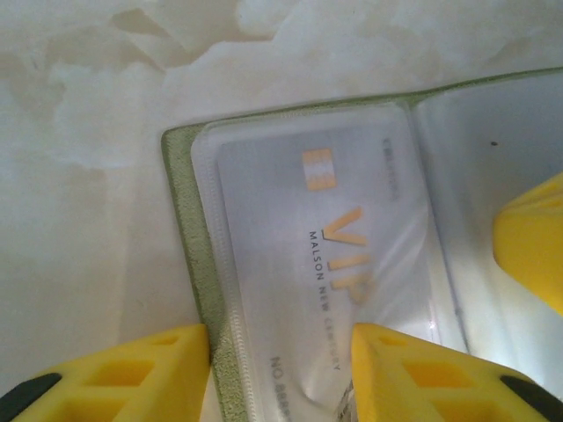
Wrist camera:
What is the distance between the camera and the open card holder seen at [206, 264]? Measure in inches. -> 3.8
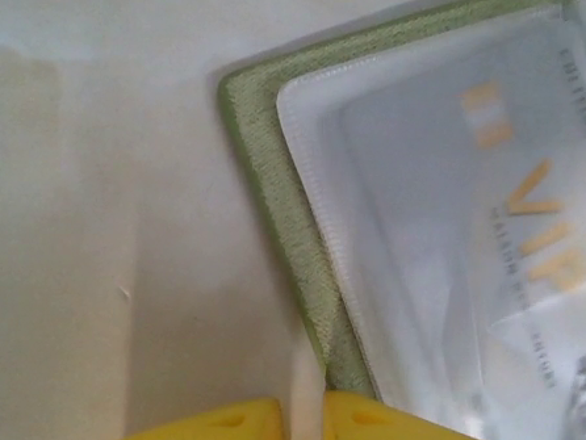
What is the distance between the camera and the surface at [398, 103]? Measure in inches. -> 3.6
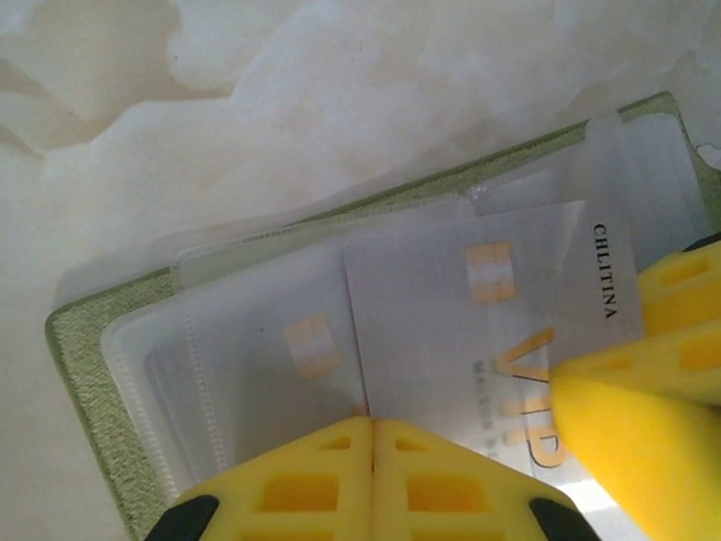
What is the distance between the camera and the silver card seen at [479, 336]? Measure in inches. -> 3.8
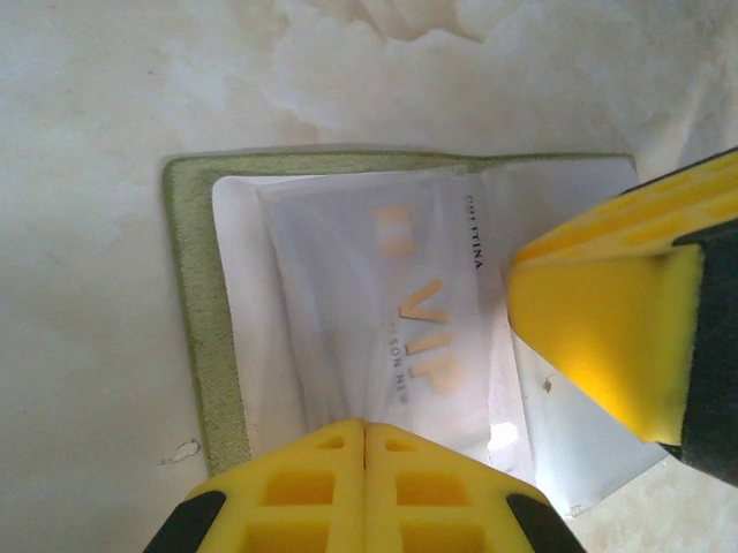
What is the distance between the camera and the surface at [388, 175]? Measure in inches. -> 4.4
